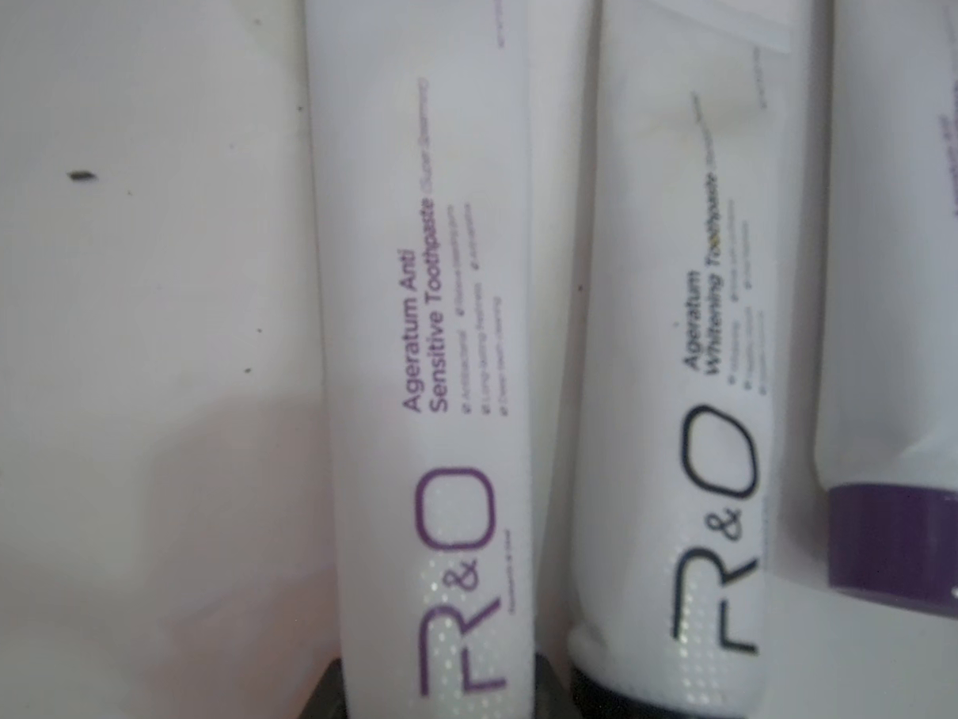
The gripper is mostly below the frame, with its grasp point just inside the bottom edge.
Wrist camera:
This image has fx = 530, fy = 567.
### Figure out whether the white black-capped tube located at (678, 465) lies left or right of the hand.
I'd say right.

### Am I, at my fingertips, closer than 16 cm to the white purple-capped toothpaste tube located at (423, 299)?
Yes

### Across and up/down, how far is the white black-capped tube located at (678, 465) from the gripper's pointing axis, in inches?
It's 1.5 in right and 1.5 in up.

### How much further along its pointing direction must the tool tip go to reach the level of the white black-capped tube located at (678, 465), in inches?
Something like 0.4 in.

